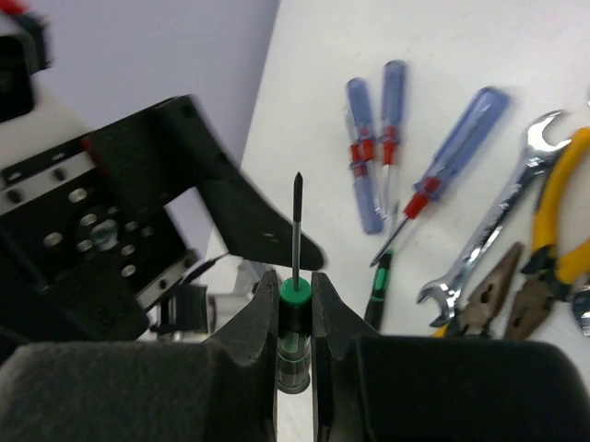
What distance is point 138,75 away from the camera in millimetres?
622

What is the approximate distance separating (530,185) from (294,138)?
0.351 meters

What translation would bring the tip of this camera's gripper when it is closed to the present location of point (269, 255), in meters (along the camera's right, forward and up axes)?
(-0.015, 0.063, 0.005)

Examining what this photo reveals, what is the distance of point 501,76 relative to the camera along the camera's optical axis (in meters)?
0.269

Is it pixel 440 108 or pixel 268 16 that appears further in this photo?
pixel 268 16

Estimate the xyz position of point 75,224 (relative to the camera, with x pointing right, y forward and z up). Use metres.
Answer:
(-0.106, 0.170, 0.000)

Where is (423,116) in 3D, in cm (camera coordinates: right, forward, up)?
(11.4, 33.1, 9.8)

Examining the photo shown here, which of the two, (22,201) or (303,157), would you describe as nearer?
(22,201)

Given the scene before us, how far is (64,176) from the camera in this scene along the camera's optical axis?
0.165 metres

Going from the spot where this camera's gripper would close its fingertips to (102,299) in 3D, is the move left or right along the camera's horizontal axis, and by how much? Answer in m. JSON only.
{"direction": "left", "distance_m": 0.092}

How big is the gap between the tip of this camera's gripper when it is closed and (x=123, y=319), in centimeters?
9.4

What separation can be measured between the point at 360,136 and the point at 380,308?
0.179 m

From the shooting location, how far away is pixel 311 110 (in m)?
0.503

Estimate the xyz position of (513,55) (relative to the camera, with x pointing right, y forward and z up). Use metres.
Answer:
(0.157, 0.263, 0.123)

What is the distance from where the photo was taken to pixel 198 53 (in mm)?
642

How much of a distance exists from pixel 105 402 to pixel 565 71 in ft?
0.981

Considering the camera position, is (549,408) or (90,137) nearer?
(549,408)

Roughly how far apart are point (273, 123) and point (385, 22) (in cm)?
26.6

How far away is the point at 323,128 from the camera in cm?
47.5

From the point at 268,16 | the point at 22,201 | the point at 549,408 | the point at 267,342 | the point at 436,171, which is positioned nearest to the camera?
the point at 549,408

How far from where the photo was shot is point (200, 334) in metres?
0.514

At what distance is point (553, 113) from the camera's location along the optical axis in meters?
0.236

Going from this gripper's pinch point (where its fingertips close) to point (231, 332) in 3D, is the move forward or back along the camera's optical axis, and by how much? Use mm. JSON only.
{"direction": "back", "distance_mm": 64}

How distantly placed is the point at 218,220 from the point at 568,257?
208mm

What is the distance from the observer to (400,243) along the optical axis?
1.139 feet

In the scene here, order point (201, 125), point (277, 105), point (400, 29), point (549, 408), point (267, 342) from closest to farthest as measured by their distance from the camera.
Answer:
point (549, 408)
point (267, 342)
point (201, 125)
point (400, 29)
point (277, 105)

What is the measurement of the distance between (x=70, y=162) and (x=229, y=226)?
87 millimetres
